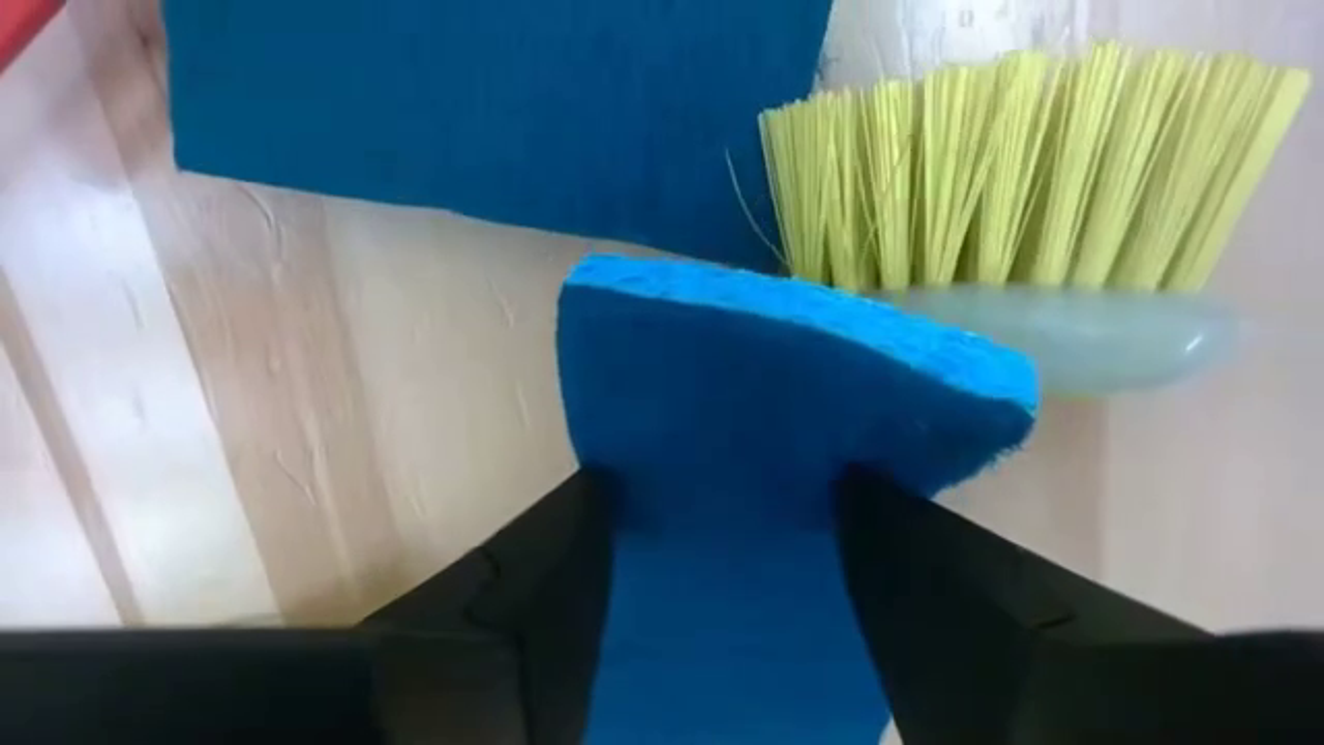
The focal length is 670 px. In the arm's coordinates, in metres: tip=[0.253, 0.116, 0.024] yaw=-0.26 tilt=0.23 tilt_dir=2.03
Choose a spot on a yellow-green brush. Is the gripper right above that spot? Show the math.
Yellow-green brush: pixel (1033, 174)
Where the gripper would land: (726, 487)
Offset right in the picture: about 0.048 m
Offset up in the picture: about 0.051 m
Picture right, in the arm's axes = (cos(yaw), sin(yaw)) = (cos(-0.26), sin(-0.26)) = (0.966, -0.257)
Picture up, in the arm's axes = (-sin(yaw), cos(yaw)) = (0.257, 0.966)
Move = offset right * picture right + offset up * picture up = 0.048 * (0.966, -0.257) + 0.051 * (0.257, 0.966) = (0.059, 0.037) m
New position = tip + move = (0.253, 0.116) + (0.059, 0.037) = (0.312, 0.153) m
Length of the move = sqrt(0.059^2 + 0.037^2) = 0.070 m
Lined up (within 0.02 m)? 0.070 >= 0.02, so no
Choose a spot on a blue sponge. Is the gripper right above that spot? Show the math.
Blue sponge: pixel (797, 414)
Where the gripper would land: (726, 487)
Offset right in the picture: about 0.010 m
Offset up in the picture: about 0.015 m
Picture right, in the arm's axes = (cos(yaw), sin(yaw)) = (cos(-0.26), sin(-0.26)) = (0.966, -0.257)
Picture up, in the arm's axes = (-sin(yaw), cos(yaw)) = (0.257, 0.966)
Move = offset right * picture right + offset up * picture up = 0.010 * (0.966, -0.257) + 0.015 * (0.257, 0.966) = (0.014, 0.012) m
New position = tip + move = (0.253, 0.116) + (0.014, 0.012) = (0.267, 0.128) m
Length of the move = sqrt(0.014^2 + 0.012^2) = 0.018 m
Lined up (within 0.02 m)? 0.018 < 0.02, so yes
